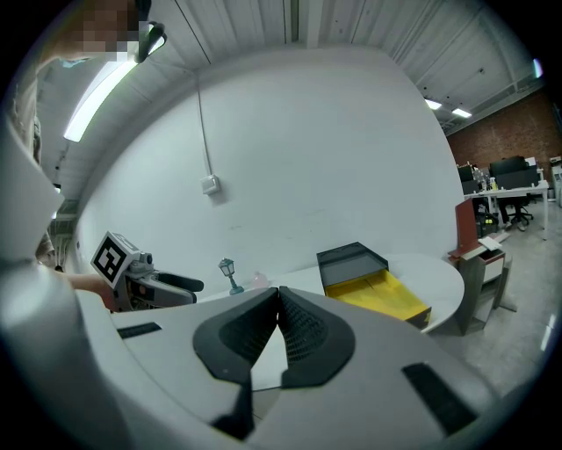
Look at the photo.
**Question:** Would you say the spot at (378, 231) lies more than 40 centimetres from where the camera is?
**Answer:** yes

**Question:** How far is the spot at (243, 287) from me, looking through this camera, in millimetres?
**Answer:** about 639 millimetres

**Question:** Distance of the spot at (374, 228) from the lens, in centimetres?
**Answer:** about 65.4 centimetres

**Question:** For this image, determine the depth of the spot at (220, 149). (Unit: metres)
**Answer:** about 0.672 metres

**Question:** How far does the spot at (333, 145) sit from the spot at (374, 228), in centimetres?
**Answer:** about 51.2 centimetres

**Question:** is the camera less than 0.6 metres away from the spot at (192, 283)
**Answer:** yes

